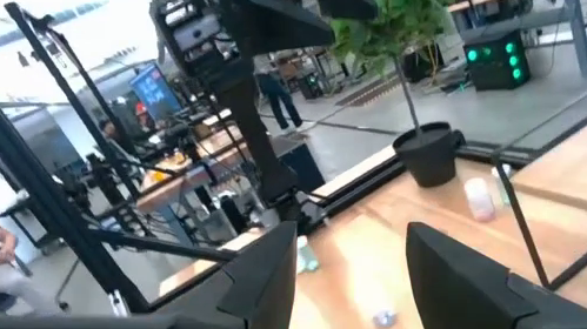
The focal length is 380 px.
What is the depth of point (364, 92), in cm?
581.6
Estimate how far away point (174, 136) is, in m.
2.293
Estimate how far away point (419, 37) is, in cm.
64.2
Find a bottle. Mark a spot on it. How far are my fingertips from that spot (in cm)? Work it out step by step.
Where the fingertips would meet: pixel (353, 237), depth ≈ 10.9 cm
Bottle: pixel (477, 192), depth ≈ 58.3 cm
Ahead = object depth − fingertip depth = 58.3 − 10.9 = 47.4 cm
Right of the fingertips ≈ 23.7 cm
Down from the fingertips ≈ 1.1 cm
Distance = √(ahead² + right² + down²) = √(47.4² + 23.7² + 1.1²) = 53.0 cm
